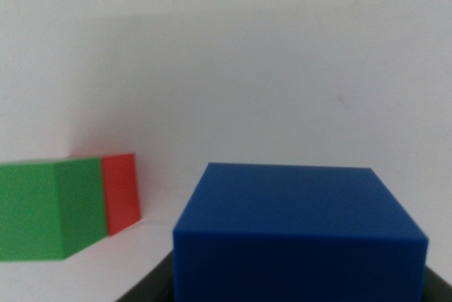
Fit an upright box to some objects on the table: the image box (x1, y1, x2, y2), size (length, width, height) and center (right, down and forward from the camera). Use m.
- red block: [102, 153, 141, 236]; [0.047, 0.008, 0.044]; [-0.066, 0.026, 0.277] m

